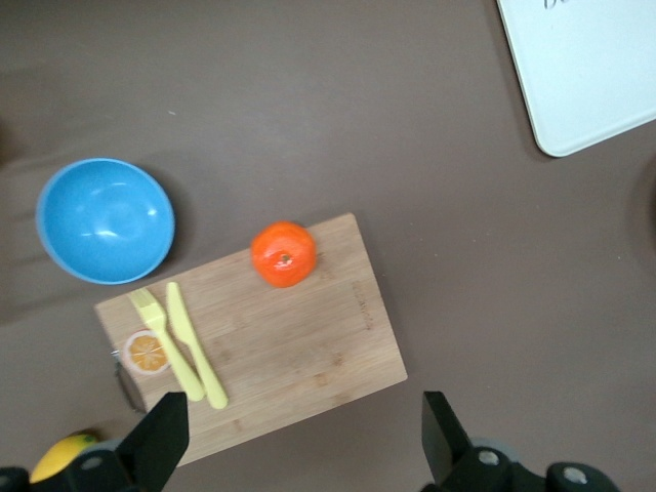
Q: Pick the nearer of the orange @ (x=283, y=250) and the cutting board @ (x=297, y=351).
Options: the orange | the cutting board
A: the orange
